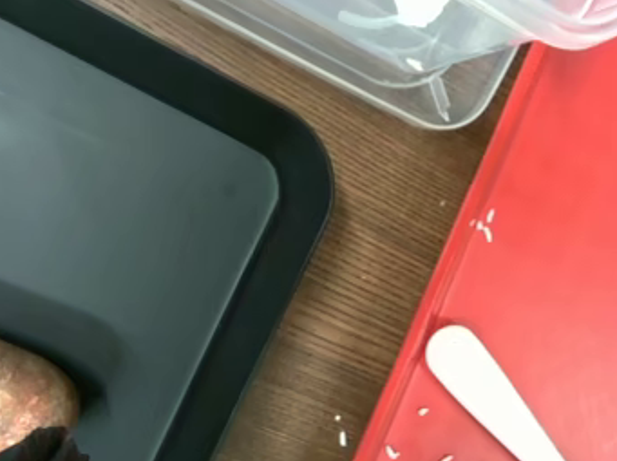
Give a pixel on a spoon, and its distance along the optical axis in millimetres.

(x=512, y=431), 246 mm

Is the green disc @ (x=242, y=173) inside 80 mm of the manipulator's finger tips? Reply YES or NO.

I can't see the green disc here.

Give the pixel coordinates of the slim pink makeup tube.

I can't answer that: there isn't a slim pink makeup tube in the photo.

